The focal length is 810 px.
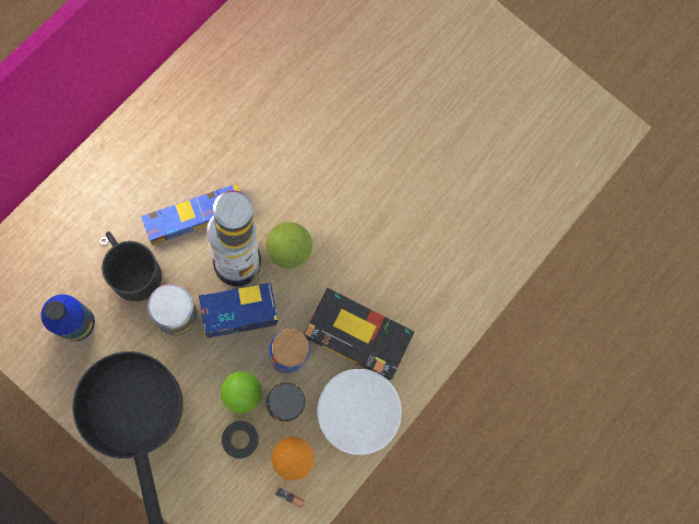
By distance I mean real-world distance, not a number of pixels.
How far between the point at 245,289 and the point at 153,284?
0.16 m

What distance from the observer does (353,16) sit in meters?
1.57

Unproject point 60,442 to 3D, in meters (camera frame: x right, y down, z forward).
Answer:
(-0.791, 0.495, 2.183)

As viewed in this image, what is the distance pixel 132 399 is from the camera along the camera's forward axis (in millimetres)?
1373

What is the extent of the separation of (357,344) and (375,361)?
0.04 metres

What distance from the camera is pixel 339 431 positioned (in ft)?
4.60

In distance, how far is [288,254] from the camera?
1390mm

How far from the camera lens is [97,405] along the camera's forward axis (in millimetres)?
1364

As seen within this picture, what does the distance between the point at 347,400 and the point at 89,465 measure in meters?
1.09

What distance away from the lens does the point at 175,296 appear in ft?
4.30

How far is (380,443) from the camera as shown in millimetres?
1391

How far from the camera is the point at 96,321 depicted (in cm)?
139.5

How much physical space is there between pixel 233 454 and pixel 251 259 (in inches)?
13.31

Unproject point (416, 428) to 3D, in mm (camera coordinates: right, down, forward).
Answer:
(191, 476, 2311)

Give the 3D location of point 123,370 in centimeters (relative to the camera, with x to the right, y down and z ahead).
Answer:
(-39.0, 18.8, 138.1)

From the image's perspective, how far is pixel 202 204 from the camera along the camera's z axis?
4.664 ft

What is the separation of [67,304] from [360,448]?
1.793 ft

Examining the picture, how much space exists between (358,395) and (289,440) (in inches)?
5.99
